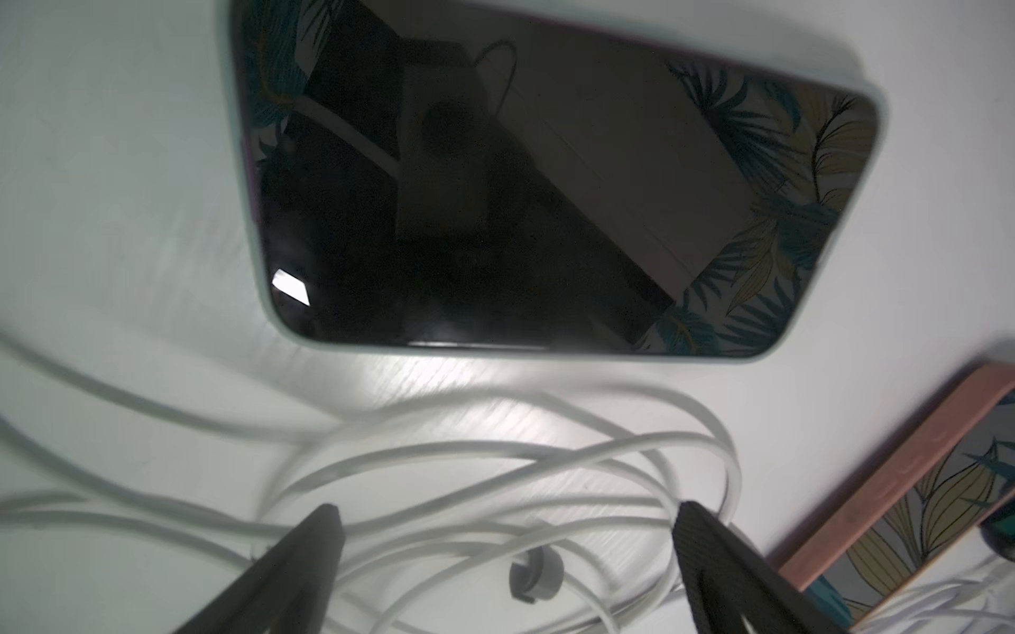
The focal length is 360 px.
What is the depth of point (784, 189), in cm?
9.8
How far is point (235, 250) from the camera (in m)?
0.09
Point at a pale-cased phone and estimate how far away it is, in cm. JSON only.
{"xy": [548, 180], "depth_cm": 8.5}
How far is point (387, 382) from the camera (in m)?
0.10
